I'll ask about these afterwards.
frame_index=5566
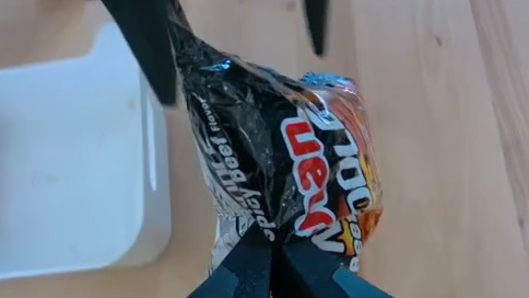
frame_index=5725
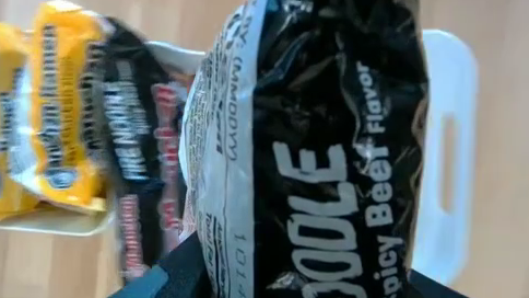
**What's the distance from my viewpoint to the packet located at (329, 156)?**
57 millimetres

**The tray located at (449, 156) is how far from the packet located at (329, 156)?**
249 millimetres

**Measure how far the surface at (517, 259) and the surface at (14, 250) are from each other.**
417 millimetres

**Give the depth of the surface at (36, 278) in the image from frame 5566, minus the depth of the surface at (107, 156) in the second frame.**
31 millimetres

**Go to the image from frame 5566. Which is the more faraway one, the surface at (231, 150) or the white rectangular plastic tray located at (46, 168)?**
the white rectangular plastic tray located at (46, 168)

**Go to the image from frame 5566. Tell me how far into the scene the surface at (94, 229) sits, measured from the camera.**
236 millimetres

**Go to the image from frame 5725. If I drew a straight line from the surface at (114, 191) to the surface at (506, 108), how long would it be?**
273 millimetres

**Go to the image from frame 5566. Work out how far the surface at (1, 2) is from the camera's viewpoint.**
317 millimetres

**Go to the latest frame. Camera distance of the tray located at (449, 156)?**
272 millimetres

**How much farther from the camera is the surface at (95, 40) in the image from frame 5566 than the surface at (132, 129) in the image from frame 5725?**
110 millimetres

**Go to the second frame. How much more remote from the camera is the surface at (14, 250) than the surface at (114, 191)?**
108 millimetres

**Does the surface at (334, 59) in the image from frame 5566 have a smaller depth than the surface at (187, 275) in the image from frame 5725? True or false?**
false

